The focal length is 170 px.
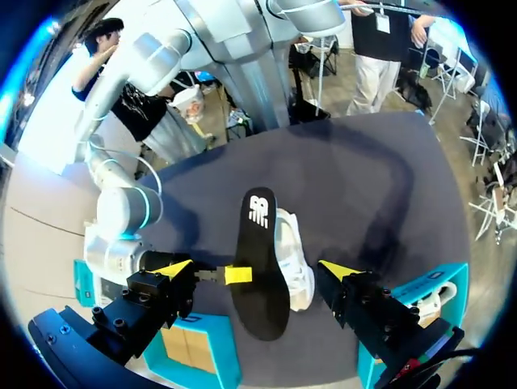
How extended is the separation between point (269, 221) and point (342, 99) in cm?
186.4

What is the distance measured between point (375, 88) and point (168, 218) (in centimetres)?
140.5

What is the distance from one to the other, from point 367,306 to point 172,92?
10.306 ft

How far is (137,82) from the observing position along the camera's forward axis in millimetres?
258

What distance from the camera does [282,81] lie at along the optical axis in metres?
0.72

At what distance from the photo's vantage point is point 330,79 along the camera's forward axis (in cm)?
160.2

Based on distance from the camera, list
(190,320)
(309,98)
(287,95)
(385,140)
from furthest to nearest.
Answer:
1. (309,98)
2. (287,95)
3. (385,140)
4. (190,320)

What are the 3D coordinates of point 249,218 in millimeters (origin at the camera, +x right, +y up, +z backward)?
(-12, -32, -271)

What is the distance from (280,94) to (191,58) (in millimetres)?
499

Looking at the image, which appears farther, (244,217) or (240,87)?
(240,87)

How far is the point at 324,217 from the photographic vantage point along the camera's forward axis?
479mm

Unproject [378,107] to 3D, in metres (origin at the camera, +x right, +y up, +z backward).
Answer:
(0.905, 0.684, -0.907)

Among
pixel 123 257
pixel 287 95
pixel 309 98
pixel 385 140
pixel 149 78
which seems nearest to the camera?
pixel 123 257

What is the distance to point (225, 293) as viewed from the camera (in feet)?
1.60

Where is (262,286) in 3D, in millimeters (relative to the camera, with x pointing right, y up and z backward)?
(8, -127, -228)

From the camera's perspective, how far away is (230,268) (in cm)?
22.6

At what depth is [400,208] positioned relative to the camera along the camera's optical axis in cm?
40.5

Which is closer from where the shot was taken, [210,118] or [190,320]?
[190,320]

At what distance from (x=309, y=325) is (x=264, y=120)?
1004mm

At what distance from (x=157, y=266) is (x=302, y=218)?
40.5cm

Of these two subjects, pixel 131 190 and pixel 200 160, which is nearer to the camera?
pixel 131 190

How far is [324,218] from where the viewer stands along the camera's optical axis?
0.48 m

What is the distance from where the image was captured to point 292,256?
1.056 ft
